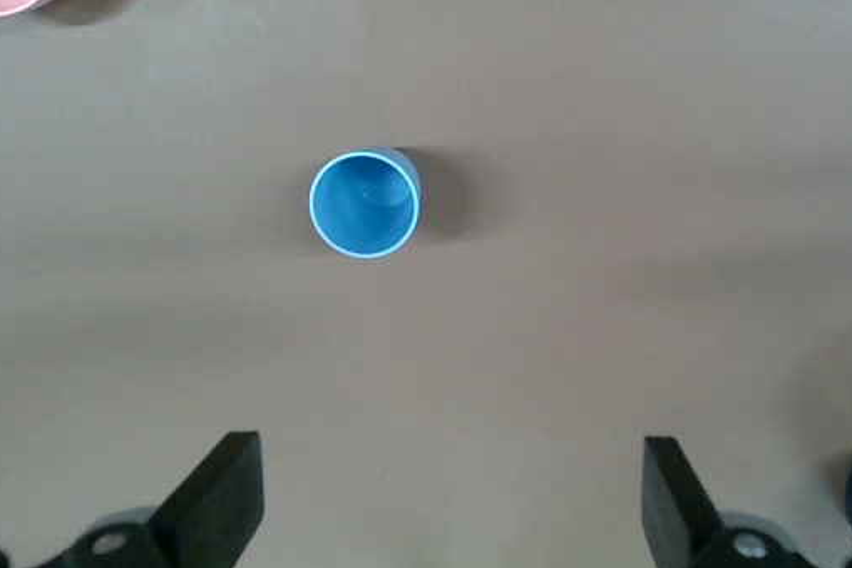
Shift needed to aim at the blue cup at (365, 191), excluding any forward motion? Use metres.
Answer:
left by 0.104 m, up by 0.033 m
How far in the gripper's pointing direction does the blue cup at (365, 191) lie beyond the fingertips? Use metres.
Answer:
about 0.413 m
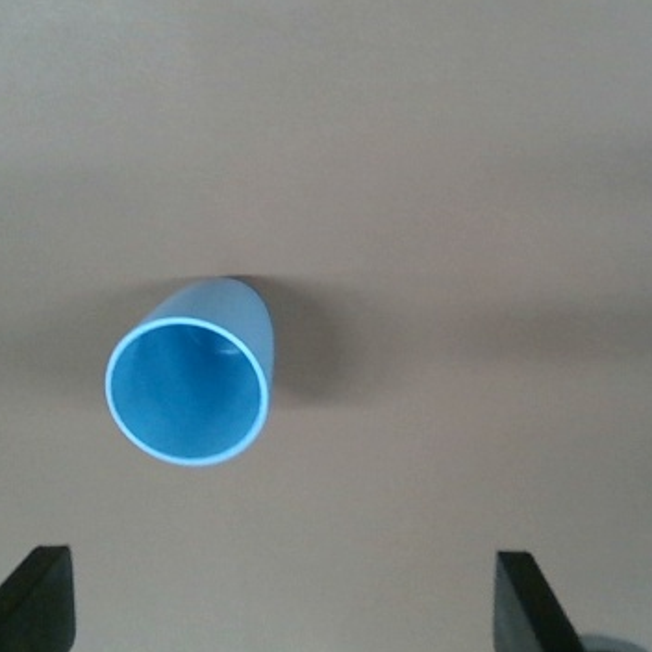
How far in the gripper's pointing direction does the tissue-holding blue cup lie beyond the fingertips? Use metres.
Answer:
about 0.266 m
